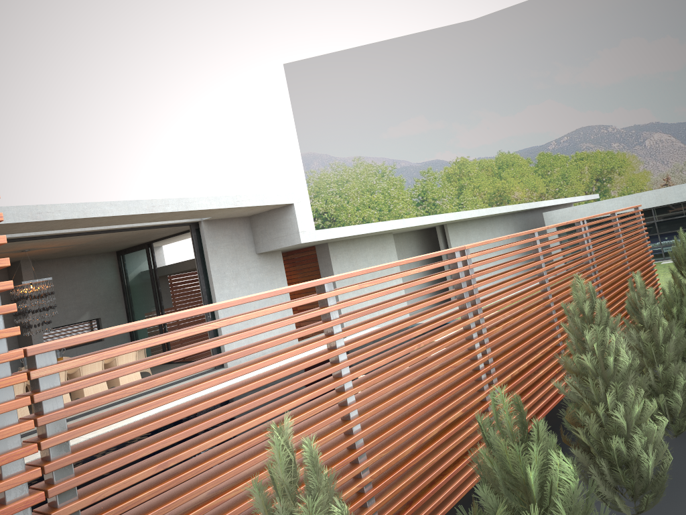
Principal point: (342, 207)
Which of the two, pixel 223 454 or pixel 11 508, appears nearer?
pixel 11 508

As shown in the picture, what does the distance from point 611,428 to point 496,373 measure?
952mm

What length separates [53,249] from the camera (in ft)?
42.6

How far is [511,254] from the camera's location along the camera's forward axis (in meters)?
5.82

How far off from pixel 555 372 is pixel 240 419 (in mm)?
4130

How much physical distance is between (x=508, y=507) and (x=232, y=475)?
1.70 m

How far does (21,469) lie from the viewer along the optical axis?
2123 mm

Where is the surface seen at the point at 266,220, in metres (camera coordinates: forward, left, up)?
(13.92, 1.79, -0.31)

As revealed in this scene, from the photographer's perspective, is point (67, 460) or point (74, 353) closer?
point (67, 460)

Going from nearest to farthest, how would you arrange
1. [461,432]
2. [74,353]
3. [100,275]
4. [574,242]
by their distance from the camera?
[461,432]
[574,242]
[74,353]
[100,275]

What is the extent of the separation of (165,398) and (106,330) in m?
0.41

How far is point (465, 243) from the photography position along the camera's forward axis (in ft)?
74.7

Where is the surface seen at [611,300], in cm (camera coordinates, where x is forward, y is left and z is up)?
(827, -376, -129)

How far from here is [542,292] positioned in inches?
255

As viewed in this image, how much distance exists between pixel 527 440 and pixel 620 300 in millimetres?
5877

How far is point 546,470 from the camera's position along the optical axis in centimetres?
333

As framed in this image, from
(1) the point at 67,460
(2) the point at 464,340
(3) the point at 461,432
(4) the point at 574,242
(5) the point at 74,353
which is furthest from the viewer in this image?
(5) the point at 74,353

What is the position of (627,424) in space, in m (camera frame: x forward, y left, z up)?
(4.57, -2.19, -1.67)

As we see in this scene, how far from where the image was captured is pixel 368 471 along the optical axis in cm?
357

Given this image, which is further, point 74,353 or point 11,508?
point 74,353

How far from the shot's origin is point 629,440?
179 inches

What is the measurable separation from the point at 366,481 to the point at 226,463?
3.23 feet

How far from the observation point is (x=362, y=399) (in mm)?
3637
